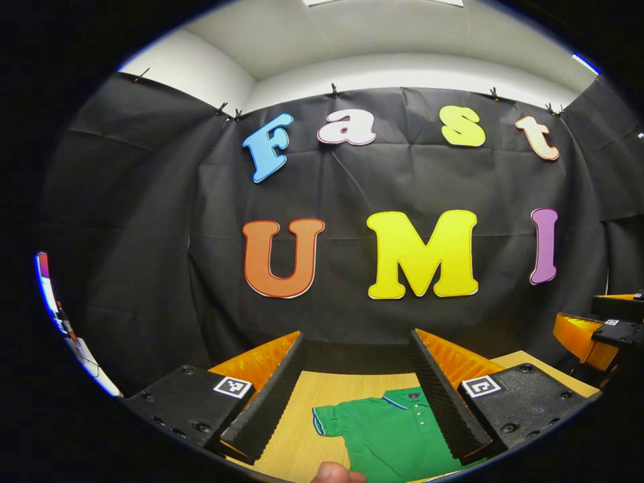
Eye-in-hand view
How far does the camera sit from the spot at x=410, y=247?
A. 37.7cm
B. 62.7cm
B. 62.7cm
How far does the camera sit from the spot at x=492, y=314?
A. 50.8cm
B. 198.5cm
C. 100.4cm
A. 50.8cm
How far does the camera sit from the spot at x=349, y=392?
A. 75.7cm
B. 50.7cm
B. 50.7cm
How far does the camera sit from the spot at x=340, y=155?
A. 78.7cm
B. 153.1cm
A. 78.7cm
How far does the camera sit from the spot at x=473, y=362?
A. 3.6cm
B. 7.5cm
B. 7.5cm
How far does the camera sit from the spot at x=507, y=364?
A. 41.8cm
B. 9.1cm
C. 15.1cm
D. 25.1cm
A. 41.8cm
